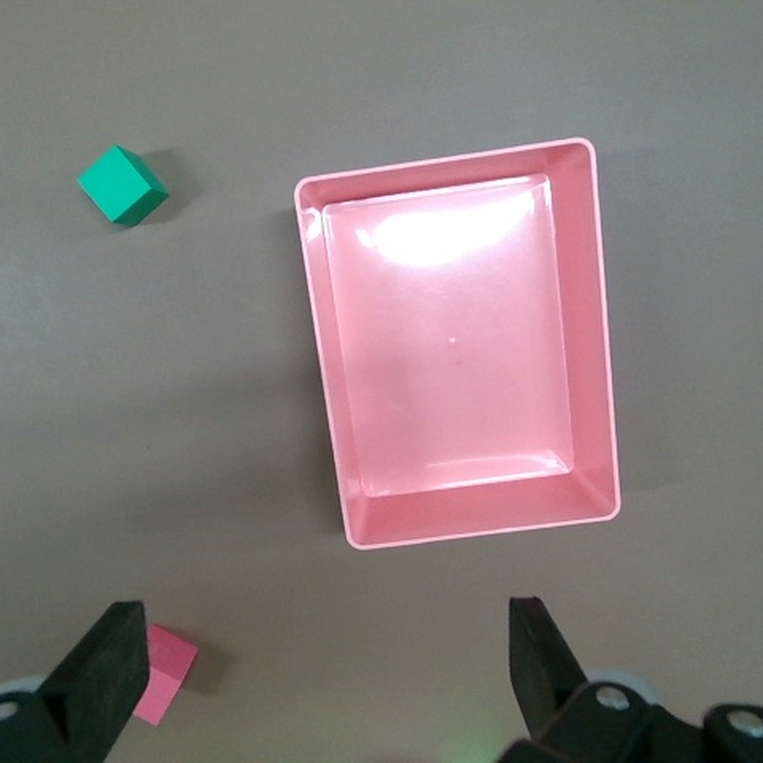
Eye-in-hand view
In camera coordinates, the pink bin near <588, 344> has a depth of 21.4 inches.
Relative to where the jaws point in the wrist view, the pink bin near <588, 344> is 2.0 inches up.
Compared with the jaws, the pink bin near <588, 344> is off to the right.
